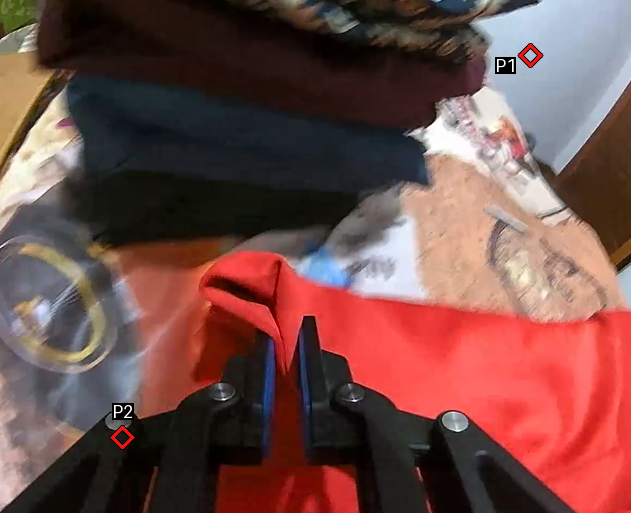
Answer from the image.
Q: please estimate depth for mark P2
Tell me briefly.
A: The depth is 5.4 centimetres.
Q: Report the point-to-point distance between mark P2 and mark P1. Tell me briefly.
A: About 190.9 centimetres.
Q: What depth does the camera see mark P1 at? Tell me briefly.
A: Somewhere near 118.4 centimetres.
